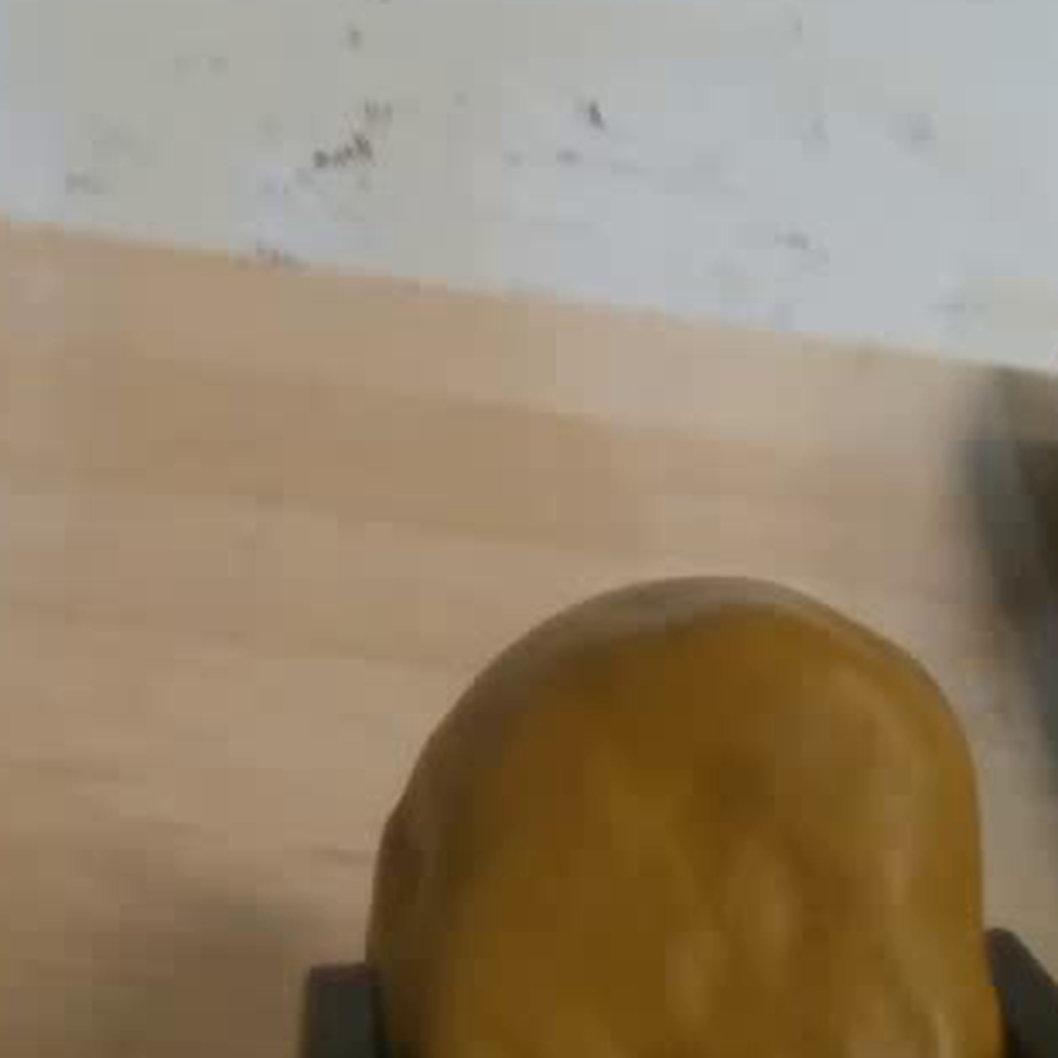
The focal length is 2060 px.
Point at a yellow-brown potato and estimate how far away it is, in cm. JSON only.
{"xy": [674, 936], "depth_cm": 15.7}
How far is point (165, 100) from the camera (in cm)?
37.7
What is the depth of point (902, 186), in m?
0.38
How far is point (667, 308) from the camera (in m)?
0.36
